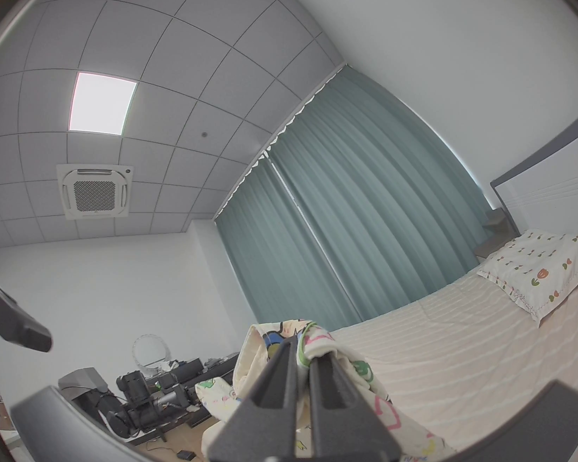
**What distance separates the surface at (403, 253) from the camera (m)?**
~1.48 m

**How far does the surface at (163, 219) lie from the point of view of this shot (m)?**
~2.67 m

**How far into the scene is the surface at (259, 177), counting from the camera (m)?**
~2.63 m

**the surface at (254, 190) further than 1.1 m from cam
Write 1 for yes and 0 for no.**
1

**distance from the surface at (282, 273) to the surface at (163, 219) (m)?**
~2.17 m

